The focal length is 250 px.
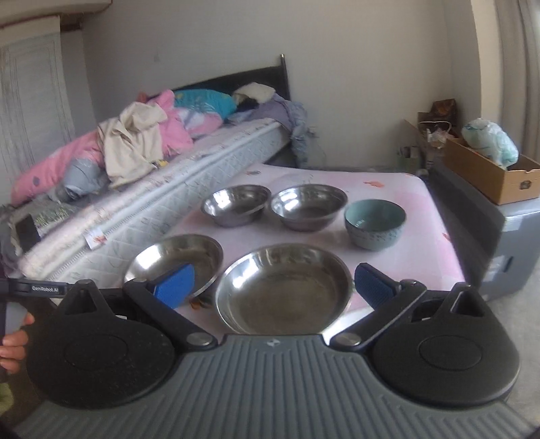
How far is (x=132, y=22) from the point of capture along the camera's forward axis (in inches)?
82.94

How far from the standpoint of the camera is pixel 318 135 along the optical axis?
2.058 metres

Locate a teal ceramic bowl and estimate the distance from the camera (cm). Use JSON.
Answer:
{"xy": [375, 223], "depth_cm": 46.3}

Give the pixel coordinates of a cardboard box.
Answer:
(493, 172)

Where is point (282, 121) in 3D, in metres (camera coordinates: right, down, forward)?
(0.064, -0.601, 1.723)

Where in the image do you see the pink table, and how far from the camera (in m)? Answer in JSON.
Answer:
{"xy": [425, 216], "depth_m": 0.490}

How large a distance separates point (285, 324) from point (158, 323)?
0.954 feet

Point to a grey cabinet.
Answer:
(506, 236)

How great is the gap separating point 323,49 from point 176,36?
5.021ft

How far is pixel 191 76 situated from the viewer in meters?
2.216

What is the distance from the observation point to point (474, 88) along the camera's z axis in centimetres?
99.9

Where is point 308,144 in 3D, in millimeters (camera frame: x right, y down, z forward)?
(304, -532, 2116)

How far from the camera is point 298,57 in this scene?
1.805 metres

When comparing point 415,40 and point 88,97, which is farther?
point 88,97

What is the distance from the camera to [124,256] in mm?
728

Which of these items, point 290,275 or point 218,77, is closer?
point 290,275

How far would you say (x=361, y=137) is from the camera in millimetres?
1921

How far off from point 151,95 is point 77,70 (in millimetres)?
1740

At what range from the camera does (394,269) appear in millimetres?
376

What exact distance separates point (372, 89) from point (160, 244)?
6.132ft

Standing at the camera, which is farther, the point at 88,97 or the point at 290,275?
the point at 88,97
